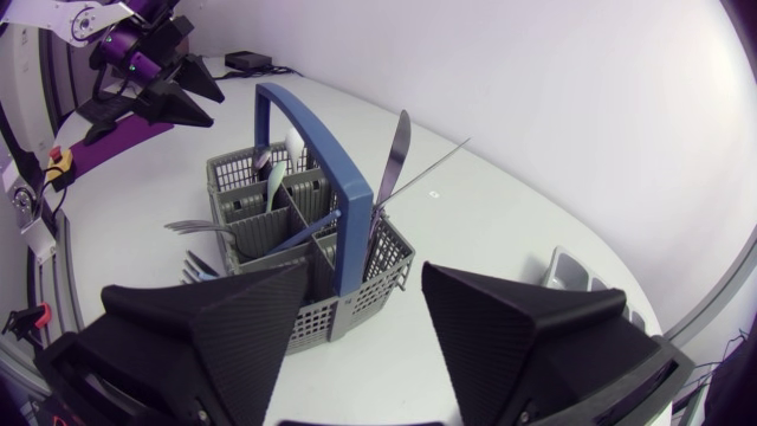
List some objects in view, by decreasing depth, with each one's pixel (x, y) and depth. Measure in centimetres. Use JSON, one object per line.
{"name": "gray cutlery tray", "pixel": [564, 271], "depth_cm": 36.4}
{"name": "silver spoon", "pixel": [260, 157], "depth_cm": 31.2}

